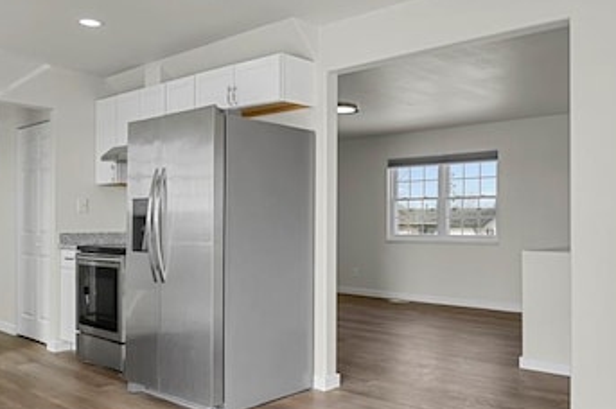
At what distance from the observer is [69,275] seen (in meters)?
5.40

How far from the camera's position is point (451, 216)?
8.39 m

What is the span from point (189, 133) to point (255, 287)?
1.06 m

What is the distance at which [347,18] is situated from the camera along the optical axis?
3.94m

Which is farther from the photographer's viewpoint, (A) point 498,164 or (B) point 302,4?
(A) point 498,164

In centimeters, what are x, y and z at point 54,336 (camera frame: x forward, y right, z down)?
(549, -228, 120)

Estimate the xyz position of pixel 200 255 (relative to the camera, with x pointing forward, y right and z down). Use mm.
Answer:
(3646, -653, 318)

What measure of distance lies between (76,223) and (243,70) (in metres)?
2.55

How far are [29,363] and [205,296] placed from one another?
7.61 feet

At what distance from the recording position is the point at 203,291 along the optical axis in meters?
3.60

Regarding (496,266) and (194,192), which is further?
(496,266)

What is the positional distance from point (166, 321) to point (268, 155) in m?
1.28

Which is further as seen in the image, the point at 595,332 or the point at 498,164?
the point at 498,164

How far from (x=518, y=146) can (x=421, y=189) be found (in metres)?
1.74

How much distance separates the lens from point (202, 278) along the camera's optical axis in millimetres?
3622

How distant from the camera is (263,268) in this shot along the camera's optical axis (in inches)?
149

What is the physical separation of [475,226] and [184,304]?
5.40m

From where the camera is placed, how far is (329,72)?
4.08 m

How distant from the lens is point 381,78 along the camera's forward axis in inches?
217

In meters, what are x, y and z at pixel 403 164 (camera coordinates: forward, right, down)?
(8.95, 1.51, -0.63)

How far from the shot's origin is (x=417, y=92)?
6.05m

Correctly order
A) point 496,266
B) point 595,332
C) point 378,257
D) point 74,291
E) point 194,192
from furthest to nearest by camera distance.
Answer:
point 378,257, point 496,266, point 74,291, point 194,192, point 595,332

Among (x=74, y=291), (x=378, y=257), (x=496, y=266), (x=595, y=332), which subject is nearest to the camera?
(x=595, y=332)
